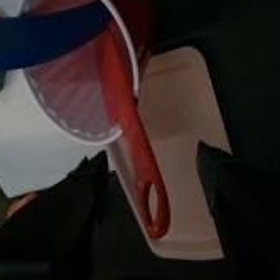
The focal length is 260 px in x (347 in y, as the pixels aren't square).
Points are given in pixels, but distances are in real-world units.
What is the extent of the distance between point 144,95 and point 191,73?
5.9 cm

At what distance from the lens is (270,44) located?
23.7cm

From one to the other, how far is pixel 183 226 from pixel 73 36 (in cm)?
25.0

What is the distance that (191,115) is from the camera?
29.1 centimetres

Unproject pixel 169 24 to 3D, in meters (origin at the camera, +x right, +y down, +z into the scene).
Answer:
(0.029, -0.086, 0.261)

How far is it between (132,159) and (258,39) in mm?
157

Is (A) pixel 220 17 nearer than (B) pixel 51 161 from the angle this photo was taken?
Yes

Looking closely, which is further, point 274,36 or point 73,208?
point 274,36

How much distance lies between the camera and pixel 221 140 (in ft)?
0.952

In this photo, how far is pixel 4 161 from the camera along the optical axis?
1.414 feet

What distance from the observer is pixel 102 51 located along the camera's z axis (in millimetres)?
232

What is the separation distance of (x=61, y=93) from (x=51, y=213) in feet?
0.501

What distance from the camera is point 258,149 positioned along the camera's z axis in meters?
0.283

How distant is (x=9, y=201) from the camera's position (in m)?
0.478

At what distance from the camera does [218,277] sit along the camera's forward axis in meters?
0.379

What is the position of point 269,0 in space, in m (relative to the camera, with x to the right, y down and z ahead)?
(0.111, -0.090, 0.223)
